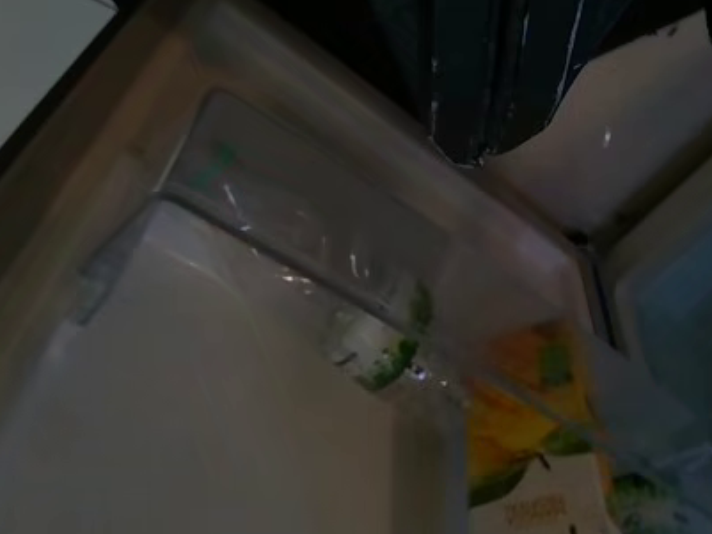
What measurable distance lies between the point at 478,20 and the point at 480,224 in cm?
61.2

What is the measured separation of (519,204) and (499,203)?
4.4 centimetres

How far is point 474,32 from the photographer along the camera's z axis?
7.5cm

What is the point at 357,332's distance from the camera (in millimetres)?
361

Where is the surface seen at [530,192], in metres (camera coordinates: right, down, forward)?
(0.193, -0.083, 0.748)

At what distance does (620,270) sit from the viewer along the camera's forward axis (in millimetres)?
749

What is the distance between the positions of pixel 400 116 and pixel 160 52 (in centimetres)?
24.3

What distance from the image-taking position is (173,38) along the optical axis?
46.6 cm

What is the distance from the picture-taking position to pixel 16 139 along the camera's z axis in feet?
1.178

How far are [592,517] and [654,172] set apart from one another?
493 mm

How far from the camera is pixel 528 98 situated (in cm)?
8.3

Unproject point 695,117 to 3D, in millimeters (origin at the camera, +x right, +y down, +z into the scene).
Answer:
(346, -152, 670)

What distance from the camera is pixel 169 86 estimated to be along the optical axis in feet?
1.458

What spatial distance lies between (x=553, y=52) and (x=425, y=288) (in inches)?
11.51

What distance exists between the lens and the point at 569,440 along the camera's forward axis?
36.7 centimetres

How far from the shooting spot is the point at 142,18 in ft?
1.481

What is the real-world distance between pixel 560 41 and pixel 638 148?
0.688 metres

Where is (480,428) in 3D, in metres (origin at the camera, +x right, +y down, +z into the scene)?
(0.072, 0.092, 0.396)
